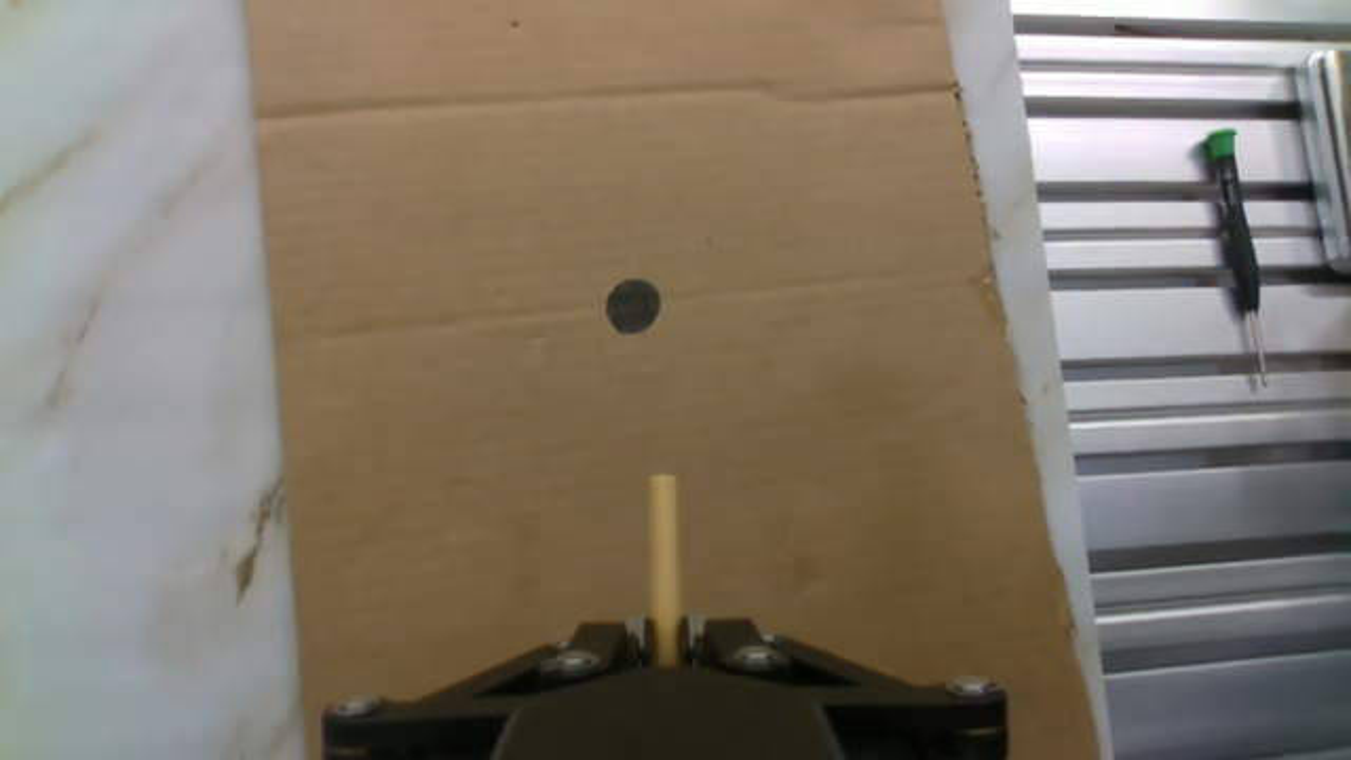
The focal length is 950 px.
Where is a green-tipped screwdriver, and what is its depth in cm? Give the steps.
Location: (1235, 235)
Edges: (1219, 132), (1260, 380)
Apparent size = sqrt((1260 - 1219)**2 + (380 - 132)**2) = 251 px
True size ~ 11.3 cm
Distance = focal length * true size / apparent size = 950 * 11.3 / 251 = 42.8 cm
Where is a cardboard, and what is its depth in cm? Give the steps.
Location: (528, 150)
Edges: (279, 380), (1014, 380)
Apparent size = 1014 - 279 = 735 px
True size ~ 28.8 cm
Distance = focal length * true size / apparent size = 950 * 28.8 / 735 = 37.2 cm
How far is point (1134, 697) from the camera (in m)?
0.39
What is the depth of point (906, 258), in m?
0.40
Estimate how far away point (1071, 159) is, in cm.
42.7
